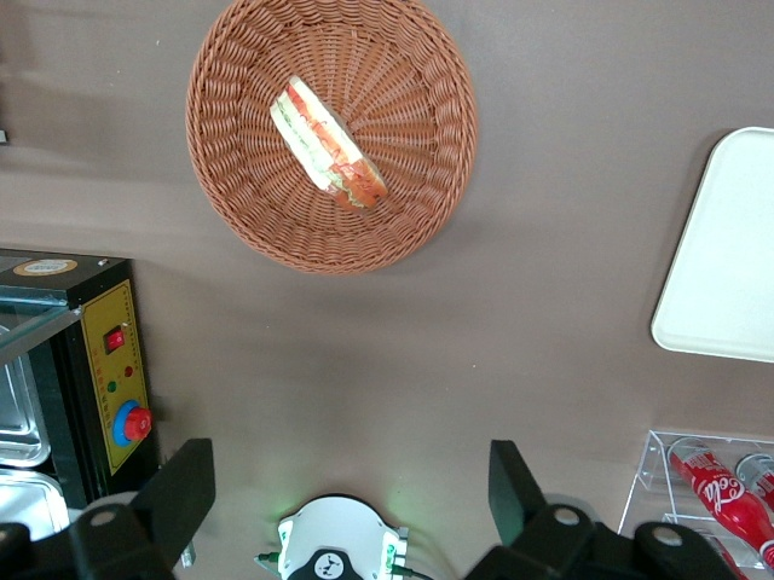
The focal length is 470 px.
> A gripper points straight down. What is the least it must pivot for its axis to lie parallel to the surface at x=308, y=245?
Around 28 deg
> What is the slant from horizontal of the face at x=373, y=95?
Around 2 deg
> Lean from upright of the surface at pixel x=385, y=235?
Around 35 deg
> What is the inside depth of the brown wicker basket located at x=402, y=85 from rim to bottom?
Around 45 mm
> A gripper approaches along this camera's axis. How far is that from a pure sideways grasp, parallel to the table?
Around 69 deg
